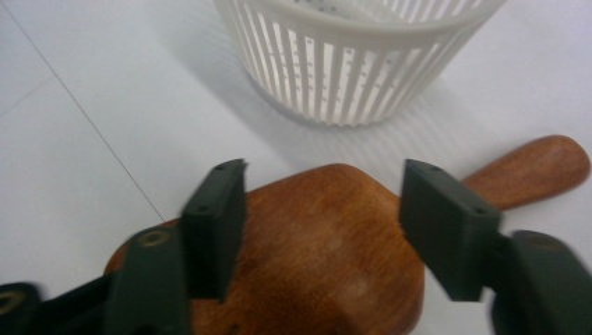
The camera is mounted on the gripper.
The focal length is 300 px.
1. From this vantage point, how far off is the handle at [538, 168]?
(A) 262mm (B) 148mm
(B) 148mm
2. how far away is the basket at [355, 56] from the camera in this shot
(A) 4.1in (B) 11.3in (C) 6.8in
(A) 4.1in
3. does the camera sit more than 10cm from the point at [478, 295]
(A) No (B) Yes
(A) No
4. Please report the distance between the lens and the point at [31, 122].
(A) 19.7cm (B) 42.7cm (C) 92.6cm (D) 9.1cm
(A) 19.7cm
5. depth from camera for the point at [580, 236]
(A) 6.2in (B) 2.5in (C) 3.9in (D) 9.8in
(A) 6.2in
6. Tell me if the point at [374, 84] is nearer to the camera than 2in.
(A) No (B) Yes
(A) No
